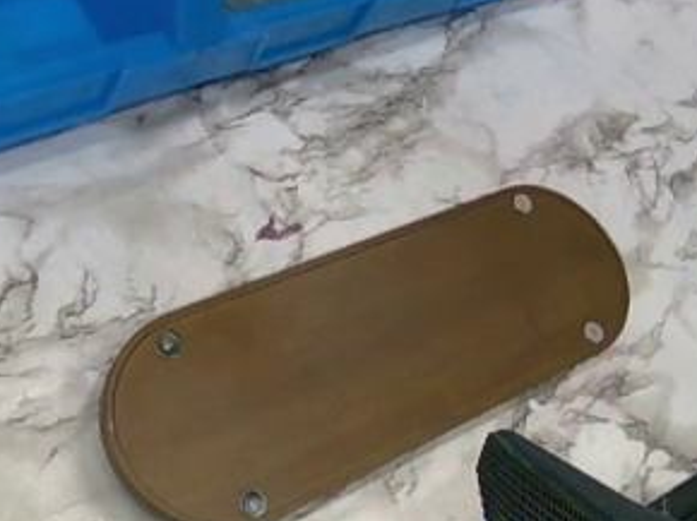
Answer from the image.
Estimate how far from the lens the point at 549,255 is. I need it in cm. Approximately 51.9 cm.
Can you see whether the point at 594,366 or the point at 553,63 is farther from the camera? The point at 553,63.
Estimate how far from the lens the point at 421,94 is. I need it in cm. Approximately 56.9 cm.
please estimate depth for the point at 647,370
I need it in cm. Approximately 55.5 cm.
